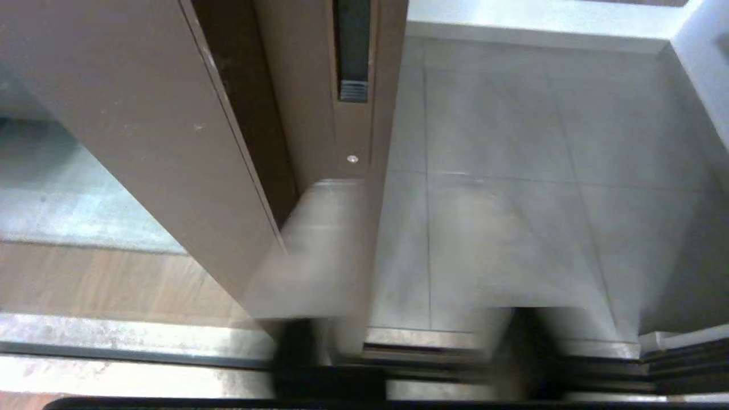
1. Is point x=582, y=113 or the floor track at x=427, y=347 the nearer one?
The floor track at x=427, y=347
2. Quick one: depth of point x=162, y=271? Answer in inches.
About 47.3 in
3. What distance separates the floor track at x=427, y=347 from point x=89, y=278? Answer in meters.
About 1.105 m
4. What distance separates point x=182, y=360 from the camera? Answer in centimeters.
About 108.5 cm
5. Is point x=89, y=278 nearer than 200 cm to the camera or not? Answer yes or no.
Yes
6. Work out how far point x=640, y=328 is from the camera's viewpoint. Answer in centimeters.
About 116.8 cm
